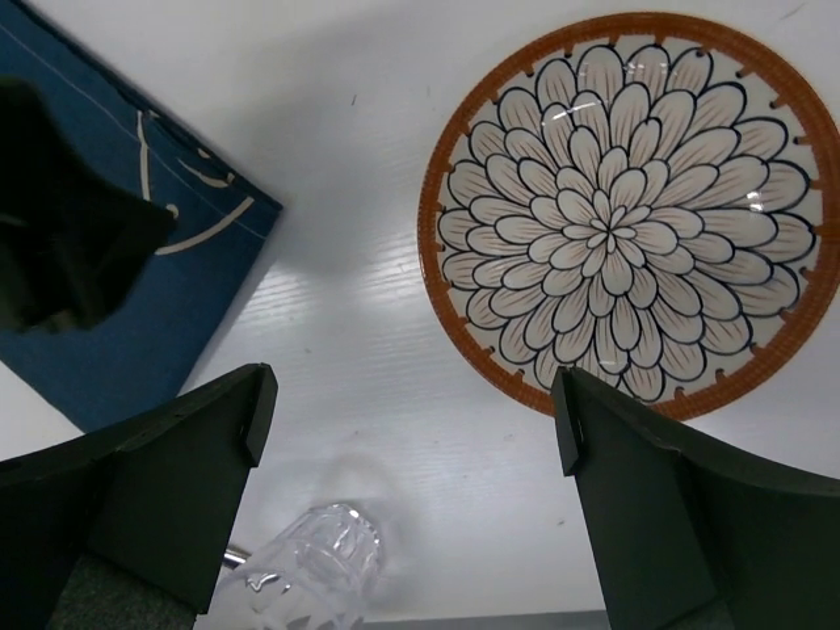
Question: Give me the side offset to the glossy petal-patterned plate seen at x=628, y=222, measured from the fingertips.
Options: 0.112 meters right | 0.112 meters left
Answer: 0.112 meters right

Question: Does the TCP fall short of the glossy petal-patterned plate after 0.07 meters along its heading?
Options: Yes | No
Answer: Yes

